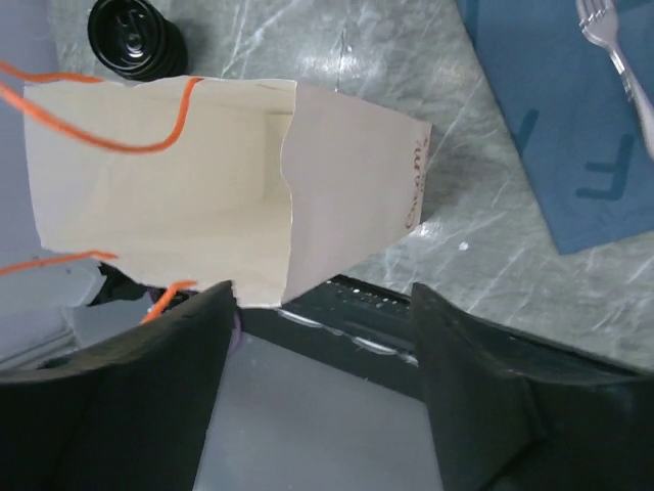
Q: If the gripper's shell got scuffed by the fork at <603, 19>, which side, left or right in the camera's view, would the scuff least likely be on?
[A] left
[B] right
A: A
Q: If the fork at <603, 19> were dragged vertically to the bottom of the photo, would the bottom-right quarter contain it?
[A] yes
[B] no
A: A
